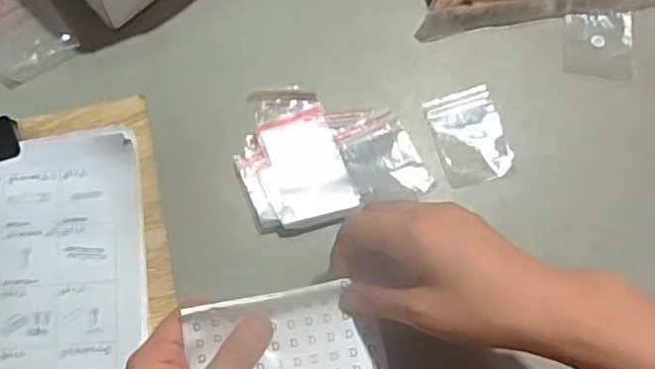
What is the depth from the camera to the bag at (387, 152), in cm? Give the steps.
Edge pixels: (366, 111), (400, 199)
Actual size parallel to the image plane ≈ 6.9 cm
Size in pixels = √((400 - 366)² + (199 - 111)²) = 94 px
Focal length ≈ 640 px
Distance = focal length · actual size / size in pixels = 640 · 6.9 / 94 = 47.0 cm
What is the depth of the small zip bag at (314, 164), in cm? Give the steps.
Edge pixels: (289, 98), (330, 221)
Actual size parallel to the image plane ≈ 9.5 cm
Size in pixels = √((330 - 289)² + (221 - 98)²) = 130 px
Distance = focal length · actual size / size in pixels = 640 · 9.5 / 130 = 46.8 cm
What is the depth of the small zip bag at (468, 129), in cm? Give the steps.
Edge pixels: (455, 92), (486, 182)
Actual size parallel to the image plane ≈ 7.1 cm
Size in pixels = √((486 - 455)² + (182 - 92)²) = 95 px
Distance = focal length · actual size / size in pixels = 640 · 7.1 / 95 = 47.8 cm
